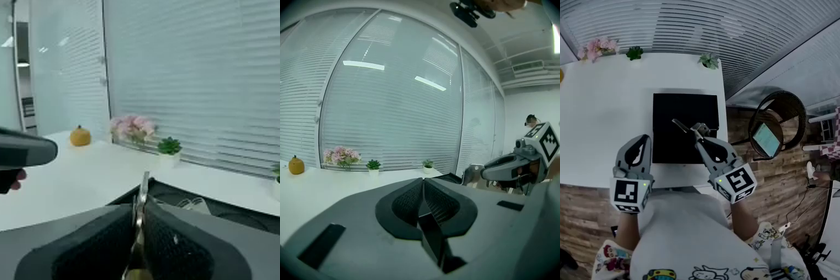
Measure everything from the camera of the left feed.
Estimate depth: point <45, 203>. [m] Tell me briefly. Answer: From the lens, point <45, 203> is about 0.414 meters away.
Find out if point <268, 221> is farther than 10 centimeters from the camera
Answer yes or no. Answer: Yes.
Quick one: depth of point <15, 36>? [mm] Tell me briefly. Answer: Point <15, 36> lies at roughly 2052 millimeters from the camera.
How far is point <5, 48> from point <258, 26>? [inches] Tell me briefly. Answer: The actual distance between point <5, 48> and point <258, 26> is close to 113.3 inches.
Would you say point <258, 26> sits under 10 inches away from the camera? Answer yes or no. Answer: No.
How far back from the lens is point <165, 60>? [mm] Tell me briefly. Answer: The range from the camera to point <165, 60> is 560 millimeters.
